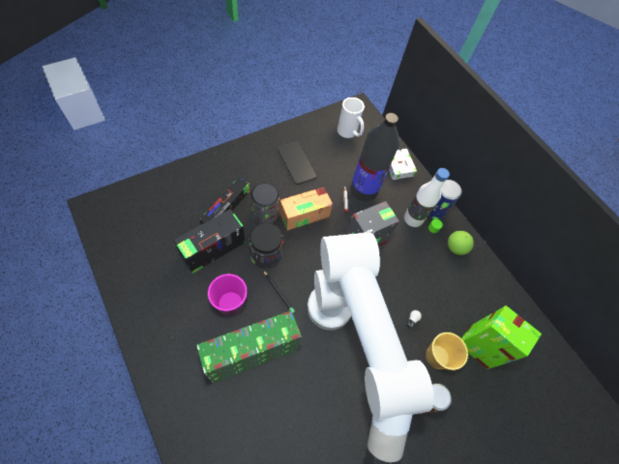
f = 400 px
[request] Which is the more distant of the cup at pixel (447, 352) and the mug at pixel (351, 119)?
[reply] The mug.
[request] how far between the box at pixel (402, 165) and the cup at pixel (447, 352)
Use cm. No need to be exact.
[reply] About 57 cm, straight-line.
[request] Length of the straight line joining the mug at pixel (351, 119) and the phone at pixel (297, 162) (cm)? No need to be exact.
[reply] approx 22 cm
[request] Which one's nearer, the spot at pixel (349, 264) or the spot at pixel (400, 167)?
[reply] It looks like the spot at pixel (349, 264) is nearer.
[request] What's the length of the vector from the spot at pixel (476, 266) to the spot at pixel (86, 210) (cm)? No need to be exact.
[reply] Best guess: 111 cm.
